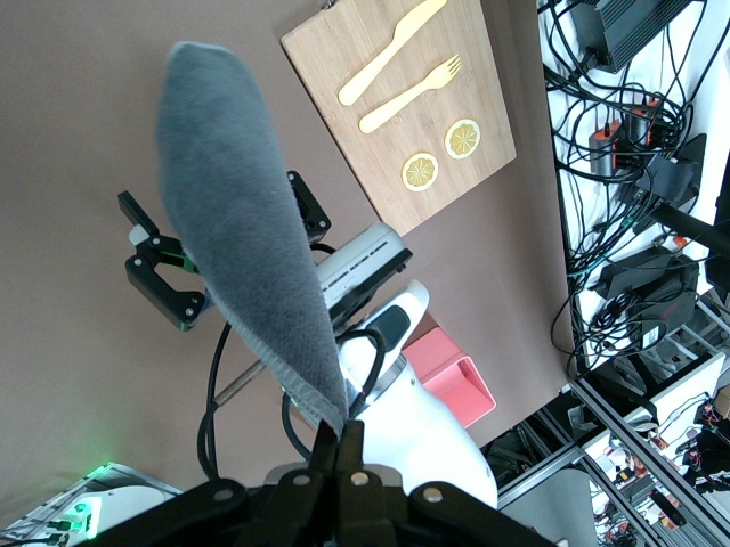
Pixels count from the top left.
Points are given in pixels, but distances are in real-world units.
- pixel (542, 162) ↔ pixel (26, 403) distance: 35.0 in
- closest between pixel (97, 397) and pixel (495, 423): pixel (97, 397)
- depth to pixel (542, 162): 29.6 in
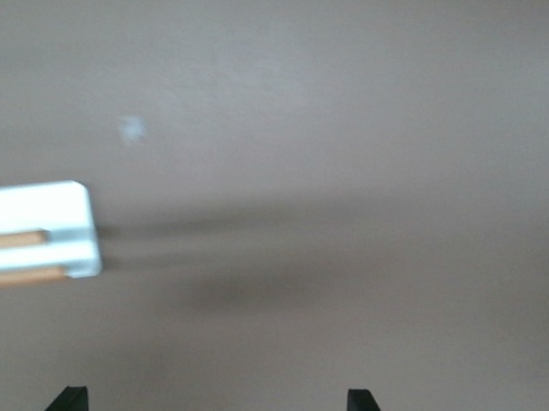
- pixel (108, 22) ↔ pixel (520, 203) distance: 19.7 in
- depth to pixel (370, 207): 20.1 in
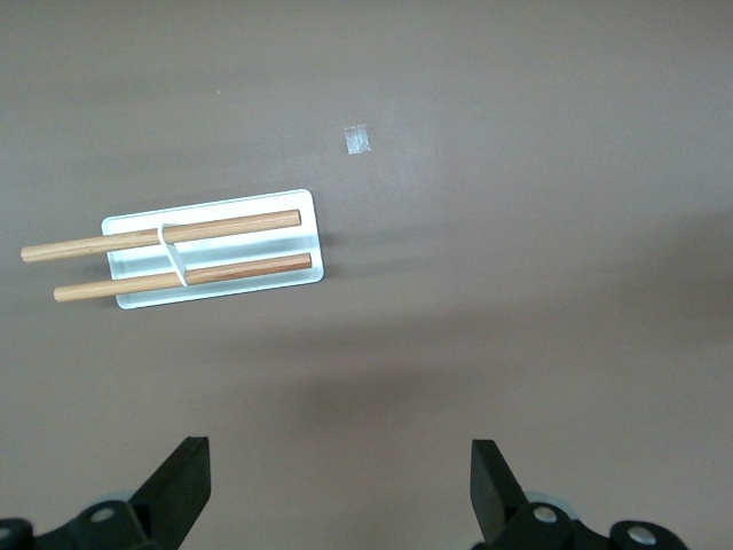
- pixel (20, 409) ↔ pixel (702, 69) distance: 34.7 in
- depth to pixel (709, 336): 20.9 in
